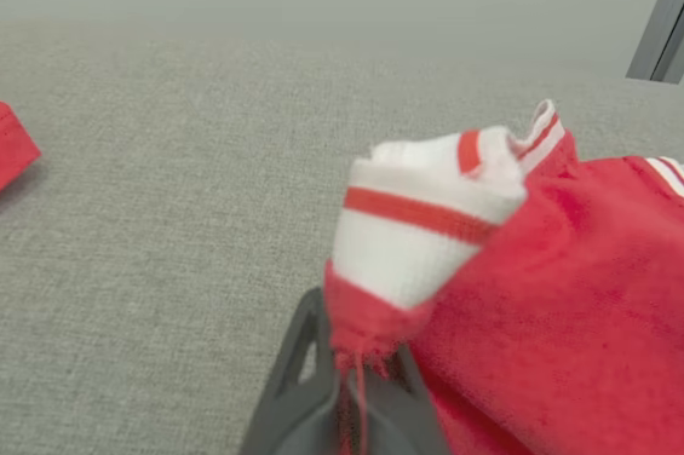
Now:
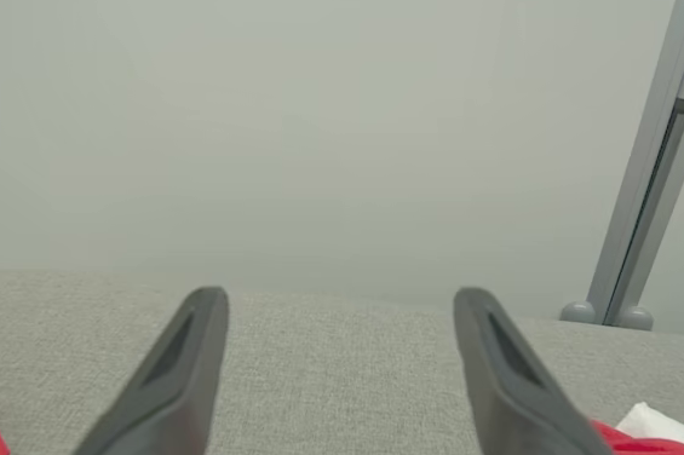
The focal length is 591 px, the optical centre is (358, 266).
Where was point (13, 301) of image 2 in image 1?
[17, 39]
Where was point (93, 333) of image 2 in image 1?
[111, 64]
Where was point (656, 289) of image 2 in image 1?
out of view
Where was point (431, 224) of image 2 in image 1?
out of view
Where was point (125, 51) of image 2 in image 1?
out of view
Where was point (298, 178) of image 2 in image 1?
out of view
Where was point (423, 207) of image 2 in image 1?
out of view
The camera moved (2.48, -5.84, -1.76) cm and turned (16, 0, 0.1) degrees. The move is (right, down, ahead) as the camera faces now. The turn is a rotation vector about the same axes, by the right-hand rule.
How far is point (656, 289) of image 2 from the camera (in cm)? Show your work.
Same point in image 1: out of view, so can't triangulate
Estimated depth ~ 69.9 cm
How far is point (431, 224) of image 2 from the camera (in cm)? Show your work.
Same point in image 1: out of view, so can't triangulate
Estimated depth ~ 68.2 cm
